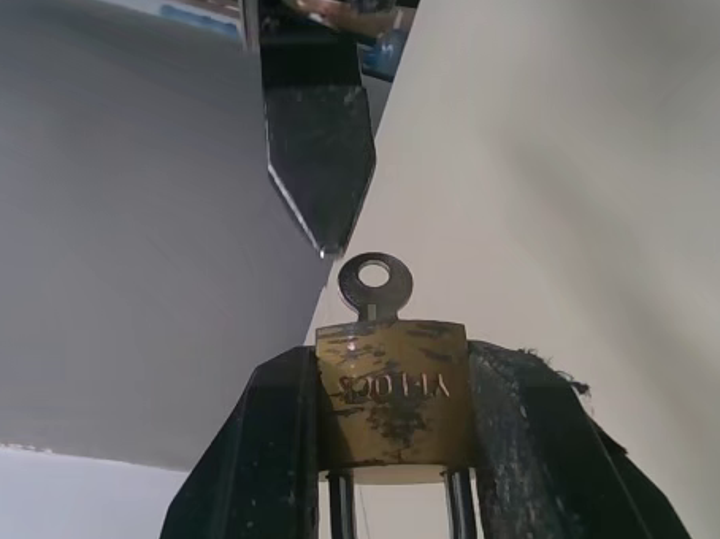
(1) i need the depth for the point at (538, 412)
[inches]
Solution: 2.8
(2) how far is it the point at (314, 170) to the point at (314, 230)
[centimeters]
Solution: 1.3
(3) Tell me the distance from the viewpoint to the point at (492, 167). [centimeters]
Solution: 31.3
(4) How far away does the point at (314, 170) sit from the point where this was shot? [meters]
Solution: 0.132
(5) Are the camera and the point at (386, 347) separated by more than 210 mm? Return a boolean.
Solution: false
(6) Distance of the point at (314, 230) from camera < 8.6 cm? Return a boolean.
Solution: false
